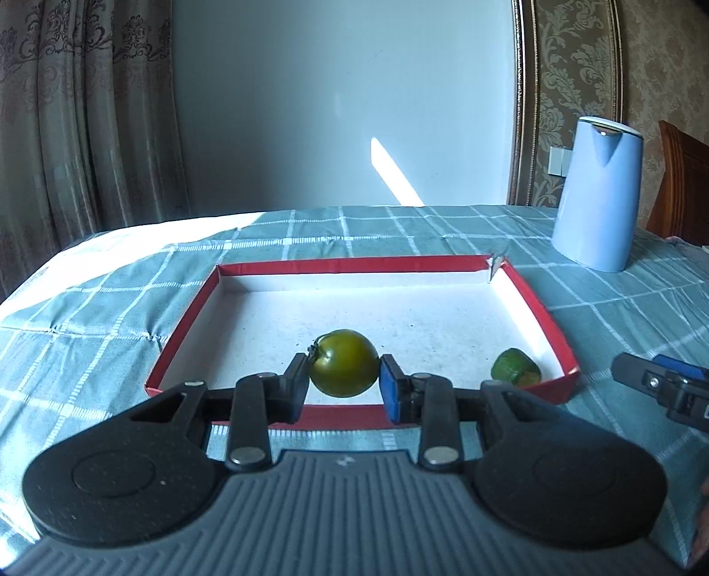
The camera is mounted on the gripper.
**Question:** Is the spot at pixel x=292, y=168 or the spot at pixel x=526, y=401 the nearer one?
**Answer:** The spot at pixel x=526, y=401

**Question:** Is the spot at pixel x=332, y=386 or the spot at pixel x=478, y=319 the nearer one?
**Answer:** The spot at pixel x=332, y=386

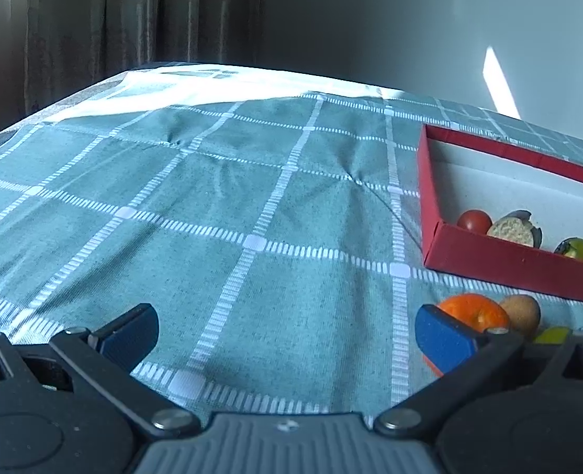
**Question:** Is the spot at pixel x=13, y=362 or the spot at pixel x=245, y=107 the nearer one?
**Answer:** The spot at pixel x=13, y=362

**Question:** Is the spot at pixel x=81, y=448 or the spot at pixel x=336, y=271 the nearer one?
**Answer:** The spot at pixel x=81, y=448

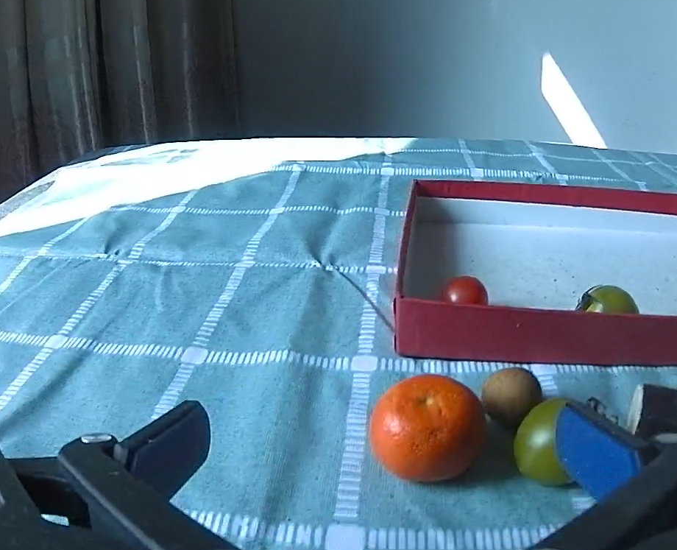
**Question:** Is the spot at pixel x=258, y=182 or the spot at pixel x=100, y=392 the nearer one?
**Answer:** The spot at pixel x=100, y=392

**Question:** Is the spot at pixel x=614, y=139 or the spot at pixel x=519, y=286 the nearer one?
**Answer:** The spot at pixel x=519, y=286

